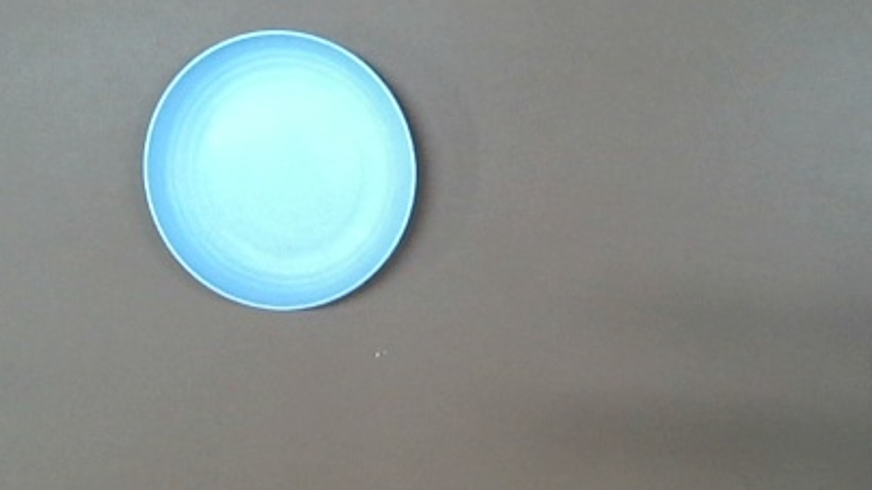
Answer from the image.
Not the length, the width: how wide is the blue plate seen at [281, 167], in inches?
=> about 7.9 inches
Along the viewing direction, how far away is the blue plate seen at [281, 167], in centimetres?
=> about 61.8 centimetres
